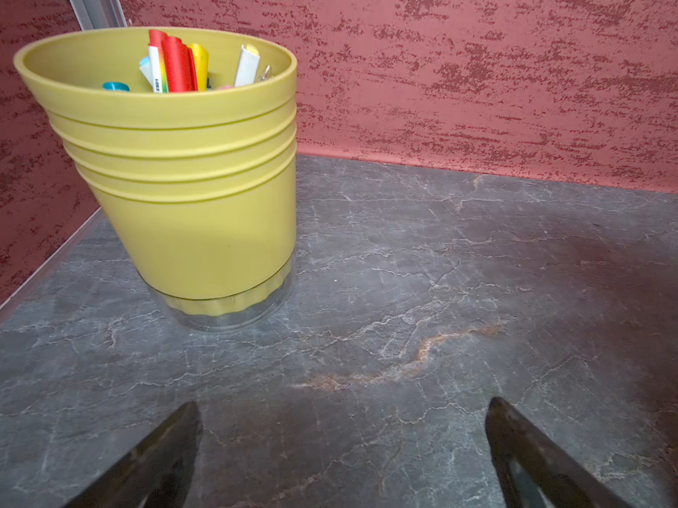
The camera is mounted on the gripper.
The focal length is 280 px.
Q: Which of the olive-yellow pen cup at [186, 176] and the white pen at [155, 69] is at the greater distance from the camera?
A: The white pen
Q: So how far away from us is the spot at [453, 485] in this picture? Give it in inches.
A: 6.4 inches
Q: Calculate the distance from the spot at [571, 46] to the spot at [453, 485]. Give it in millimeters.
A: 448 millimeters
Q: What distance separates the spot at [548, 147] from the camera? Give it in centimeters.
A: 41.9 centimeters
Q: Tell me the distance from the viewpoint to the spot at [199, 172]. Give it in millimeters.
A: 124 millimeters
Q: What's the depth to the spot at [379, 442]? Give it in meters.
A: 0.173 meters
